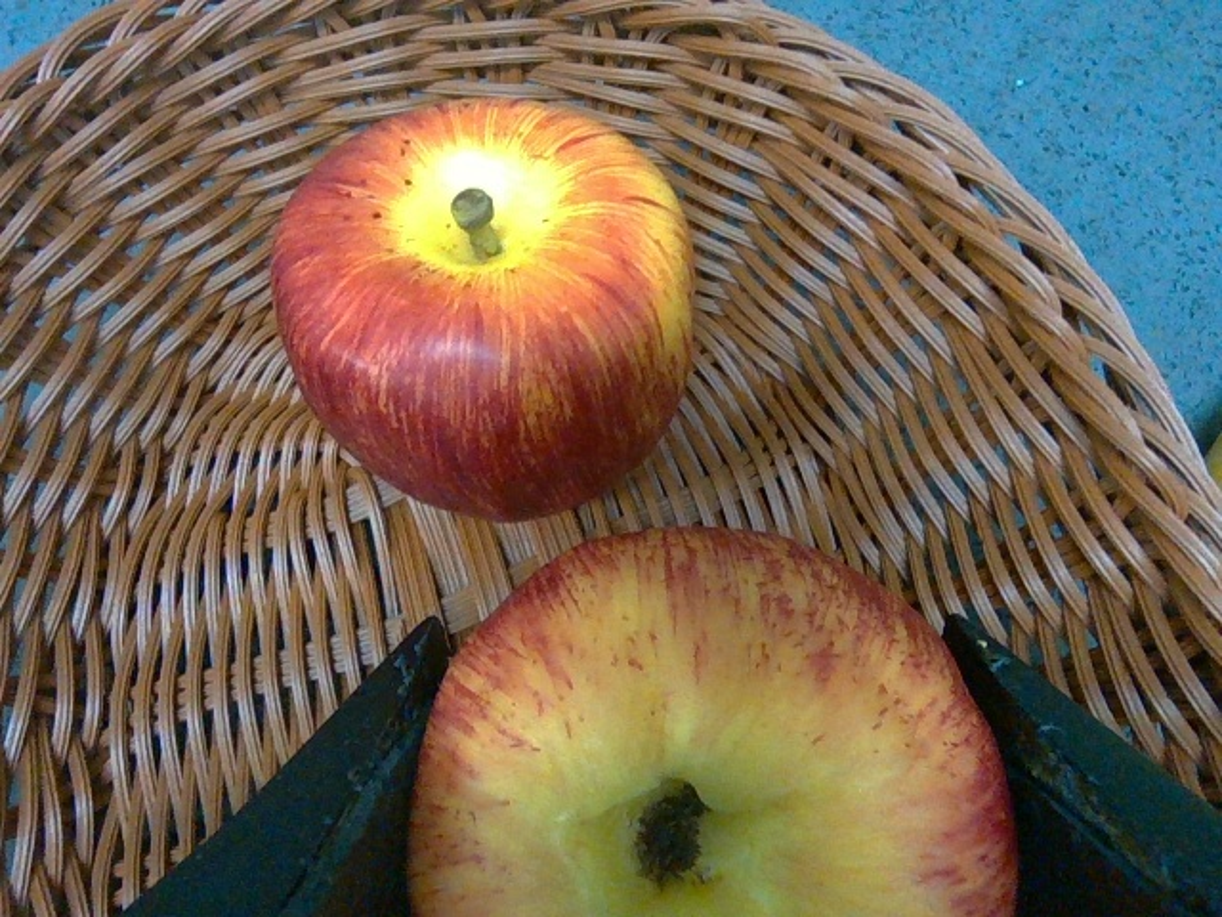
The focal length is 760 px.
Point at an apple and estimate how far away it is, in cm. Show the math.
Pixel: (697, 721)
Edges: (428, 722), (986, 722)
Size in the image = 986 - 428 = 558 px
True size: about 5.5 cm
Distance = focal length * true size / size in the image = 760 * 5.5 / 558 = 7.5 cm
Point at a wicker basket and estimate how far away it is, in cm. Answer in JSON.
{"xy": [927, 400], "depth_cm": 15.4}
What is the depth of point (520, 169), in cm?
11.8
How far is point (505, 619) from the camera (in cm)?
7.8
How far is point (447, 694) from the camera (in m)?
0.077
